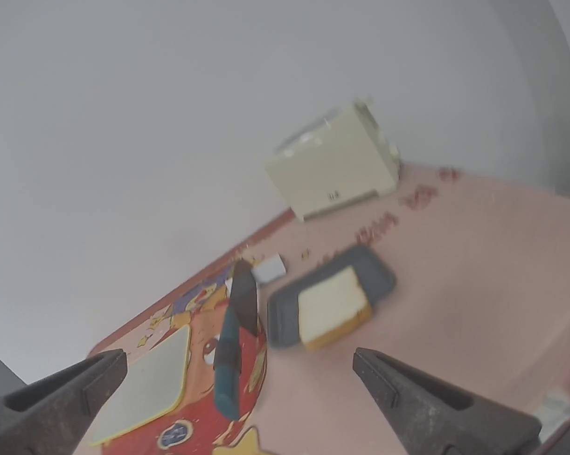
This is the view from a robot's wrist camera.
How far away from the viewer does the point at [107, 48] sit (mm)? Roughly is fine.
~447mm
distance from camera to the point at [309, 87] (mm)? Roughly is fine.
~581mm
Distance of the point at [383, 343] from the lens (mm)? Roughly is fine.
~200mm
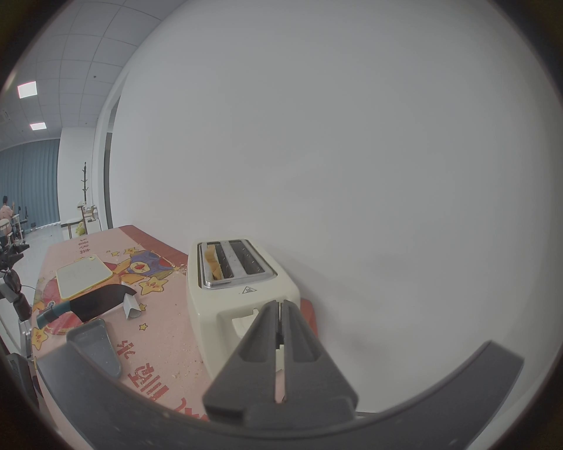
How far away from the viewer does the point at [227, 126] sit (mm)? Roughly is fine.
~359mm
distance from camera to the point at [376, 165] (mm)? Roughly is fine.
~250mm
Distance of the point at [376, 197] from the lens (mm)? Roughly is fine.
~260mm
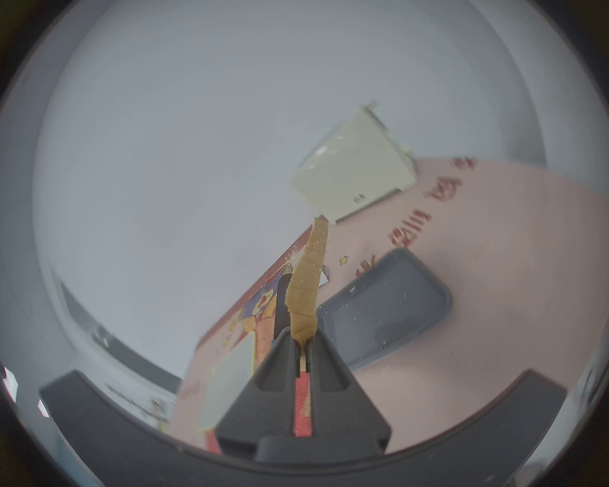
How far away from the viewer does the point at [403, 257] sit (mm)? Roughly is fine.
~182mm
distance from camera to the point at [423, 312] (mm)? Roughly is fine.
~126mm
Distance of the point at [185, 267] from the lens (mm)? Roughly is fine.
~563mm
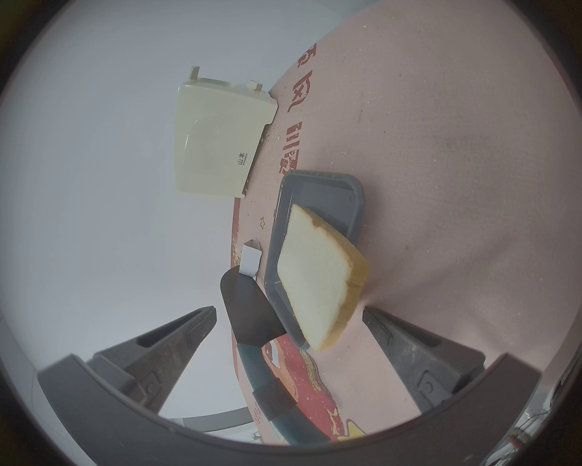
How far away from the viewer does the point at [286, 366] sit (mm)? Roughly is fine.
~177mm
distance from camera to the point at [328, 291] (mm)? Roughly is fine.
~83mm
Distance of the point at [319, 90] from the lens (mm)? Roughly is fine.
~130mm
